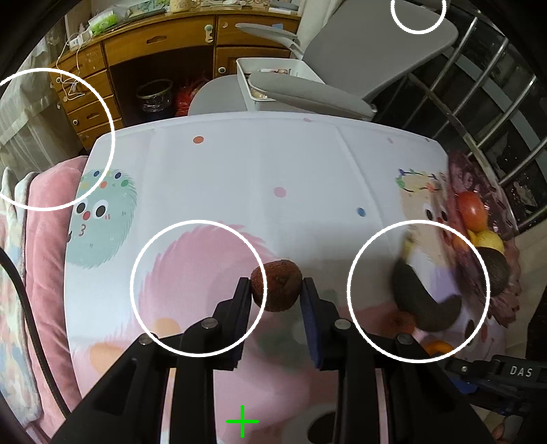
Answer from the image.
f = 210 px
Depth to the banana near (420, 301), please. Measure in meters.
0.158m
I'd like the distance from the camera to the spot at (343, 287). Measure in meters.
0.177m
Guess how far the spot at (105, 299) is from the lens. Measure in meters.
0.134m
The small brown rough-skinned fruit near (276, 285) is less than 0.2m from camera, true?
yes
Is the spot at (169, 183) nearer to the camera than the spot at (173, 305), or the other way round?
the spot at (173, 305)
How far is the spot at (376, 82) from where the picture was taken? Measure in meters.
0.337m
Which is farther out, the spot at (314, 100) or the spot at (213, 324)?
the spot at (314, 100)
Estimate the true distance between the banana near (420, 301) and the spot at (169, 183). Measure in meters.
0.272m
